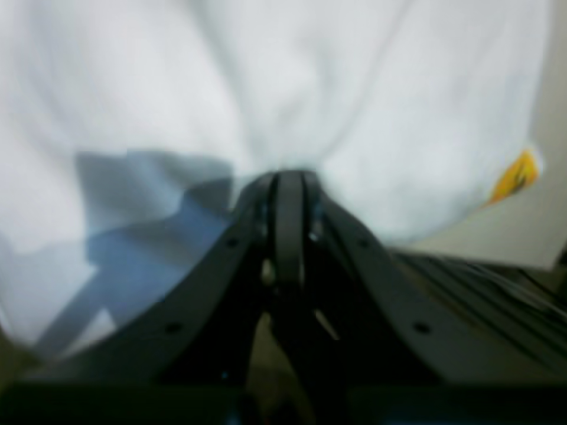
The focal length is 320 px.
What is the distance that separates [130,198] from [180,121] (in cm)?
3.3

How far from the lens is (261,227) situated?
91 mm

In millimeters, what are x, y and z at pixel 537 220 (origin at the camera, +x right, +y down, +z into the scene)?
(182, 6, 214)

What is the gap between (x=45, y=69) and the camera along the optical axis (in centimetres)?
10.7

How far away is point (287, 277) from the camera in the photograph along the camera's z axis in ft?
0.29

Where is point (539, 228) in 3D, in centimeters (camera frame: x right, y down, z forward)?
(18.8, 1.2, 21.8)

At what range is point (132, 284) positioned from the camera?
0.423 ft

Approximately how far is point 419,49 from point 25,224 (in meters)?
0.16

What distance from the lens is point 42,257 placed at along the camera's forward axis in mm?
123

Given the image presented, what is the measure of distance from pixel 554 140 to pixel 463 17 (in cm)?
11.3

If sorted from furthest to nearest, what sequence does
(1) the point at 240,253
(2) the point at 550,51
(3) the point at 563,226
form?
1. (3) the point at 563,226
2. (2) the point at 550,51
3. (1) the point at 240,253

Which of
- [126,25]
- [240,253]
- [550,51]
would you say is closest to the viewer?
[240,253]

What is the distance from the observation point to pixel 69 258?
0.12 meters

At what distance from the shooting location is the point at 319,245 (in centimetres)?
8.6

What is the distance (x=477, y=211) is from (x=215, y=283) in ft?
0.58

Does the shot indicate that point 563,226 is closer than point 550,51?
No

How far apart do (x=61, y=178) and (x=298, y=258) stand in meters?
0.09

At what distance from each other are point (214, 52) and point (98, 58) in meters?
0.04

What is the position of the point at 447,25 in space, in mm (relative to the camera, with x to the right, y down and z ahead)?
(72, -83, 136)

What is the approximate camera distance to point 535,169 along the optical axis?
189 mm

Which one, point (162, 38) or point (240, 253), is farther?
point (162, 38)

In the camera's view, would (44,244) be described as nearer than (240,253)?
No

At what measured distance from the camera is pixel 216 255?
8.0cm
